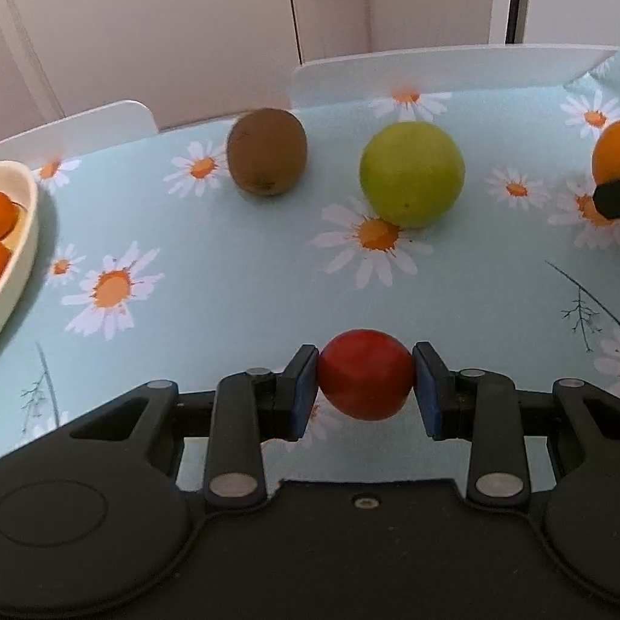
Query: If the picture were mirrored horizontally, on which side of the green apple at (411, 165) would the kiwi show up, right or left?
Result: Right
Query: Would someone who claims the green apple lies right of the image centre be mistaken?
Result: No
